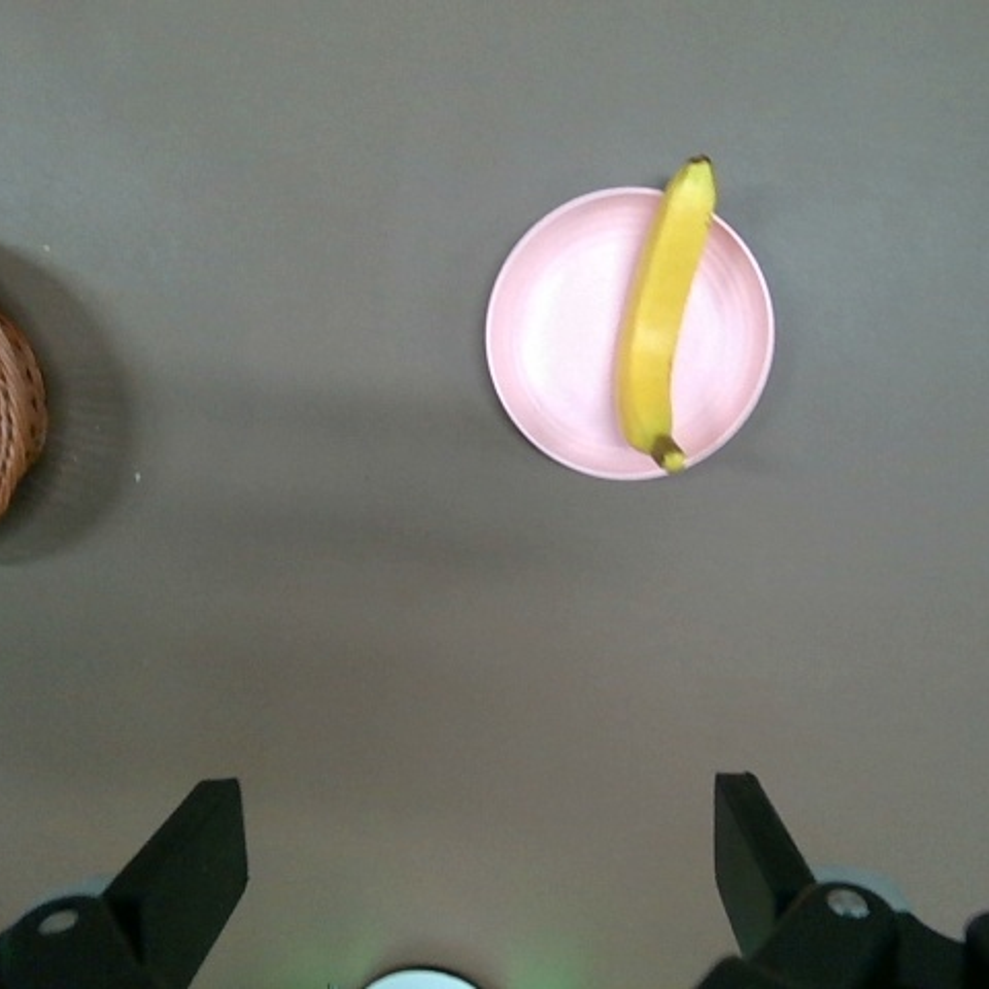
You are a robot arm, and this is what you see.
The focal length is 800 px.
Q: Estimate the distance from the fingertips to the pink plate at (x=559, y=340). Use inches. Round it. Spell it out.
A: Seventeen inches.
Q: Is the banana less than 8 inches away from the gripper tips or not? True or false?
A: False.
